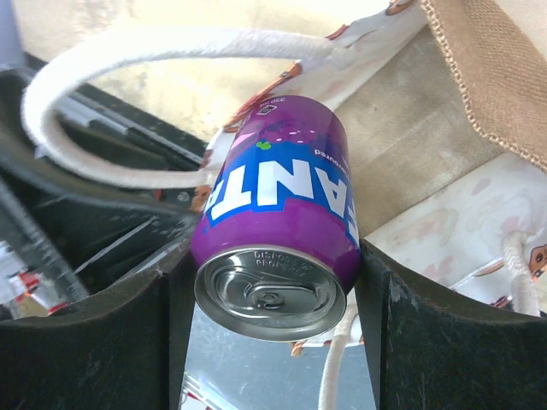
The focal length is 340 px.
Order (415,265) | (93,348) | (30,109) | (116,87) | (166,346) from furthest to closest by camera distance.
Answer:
1. (116,87)
2. (415,265)
3. (30,109)
4. (166,346)
5. (93,348)

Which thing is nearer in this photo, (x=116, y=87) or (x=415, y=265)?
(x=415, y=265)

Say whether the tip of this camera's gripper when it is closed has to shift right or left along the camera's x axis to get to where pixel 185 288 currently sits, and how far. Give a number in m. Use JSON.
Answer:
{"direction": "left", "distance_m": 0.032}

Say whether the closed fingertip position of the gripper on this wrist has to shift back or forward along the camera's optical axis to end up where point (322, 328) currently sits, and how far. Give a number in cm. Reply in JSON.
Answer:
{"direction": "back", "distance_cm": 2.6}

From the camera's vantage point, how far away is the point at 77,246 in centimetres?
17.6

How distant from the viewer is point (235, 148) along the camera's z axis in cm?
15.4

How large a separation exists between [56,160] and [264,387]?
0.553 metres

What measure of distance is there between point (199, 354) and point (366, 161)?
1.726 feet

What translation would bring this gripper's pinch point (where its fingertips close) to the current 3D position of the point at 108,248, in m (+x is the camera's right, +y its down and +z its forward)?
(-0.094, 0.006, 0.036)

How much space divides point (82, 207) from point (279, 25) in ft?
0.754

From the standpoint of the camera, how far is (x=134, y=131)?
458mm

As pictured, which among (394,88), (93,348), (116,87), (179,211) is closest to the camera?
(93,348)

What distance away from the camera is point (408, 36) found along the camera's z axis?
0.240m

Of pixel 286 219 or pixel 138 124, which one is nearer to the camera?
pixel 286 219

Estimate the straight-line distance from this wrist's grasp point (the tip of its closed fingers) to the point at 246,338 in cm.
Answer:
44.1

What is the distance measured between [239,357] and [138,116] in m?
0.422

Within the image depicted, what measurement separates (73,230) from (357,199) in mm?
251

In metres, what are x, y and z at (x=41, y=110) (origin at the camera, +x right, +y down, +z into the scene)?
(-0.099, -0.041, 0.137)

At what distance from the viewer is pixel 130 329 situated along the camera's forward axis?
7.6 centimetres

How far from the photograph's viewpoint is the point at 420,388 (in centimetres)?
7.7

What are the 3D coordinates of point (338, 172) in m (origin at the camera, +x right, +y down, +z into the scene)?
(0.024, -0.015, 0.137)

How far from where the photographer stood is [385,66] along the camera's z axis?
269 millimetres

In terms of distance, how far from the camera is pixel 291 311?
0.119 m

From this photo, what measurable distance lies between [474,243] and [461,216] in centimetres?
3.5

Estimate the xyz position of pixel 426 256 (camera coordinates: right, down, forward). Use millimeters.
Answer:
(105, 33, 237)

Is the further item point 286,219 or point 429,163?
point 429,163

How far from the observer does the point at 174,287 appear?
10.6 centimetres
